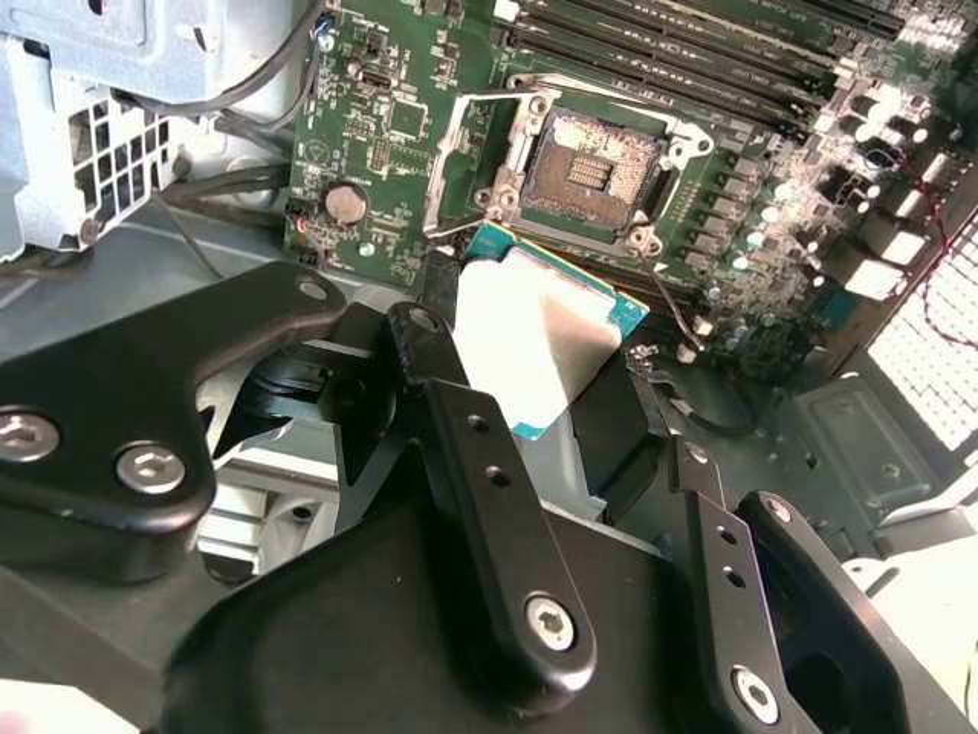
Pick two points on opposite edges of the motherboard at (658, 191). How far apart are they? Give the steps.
True span ~ 31.8 cm
Edge pixels: (291, 191), (948, 191)
Span in pixels = 948 - 291 = 657 px
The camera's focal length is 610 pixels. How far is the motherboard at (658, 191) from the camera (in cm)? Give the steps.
Distance = focal length * true span / span in pixels = 610 * 31.8 / 657 = 29.5 cm
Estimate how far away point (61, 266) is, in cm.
26.0
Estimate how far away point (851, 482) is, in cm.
26.8
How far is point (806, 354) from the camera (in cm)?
33.4
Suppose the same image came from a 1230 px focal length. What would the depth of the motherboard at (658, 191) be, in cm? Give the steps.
Distance = focal length * true span / span in pixels = 1230 * 31.8 / 657 = 59.5 cm
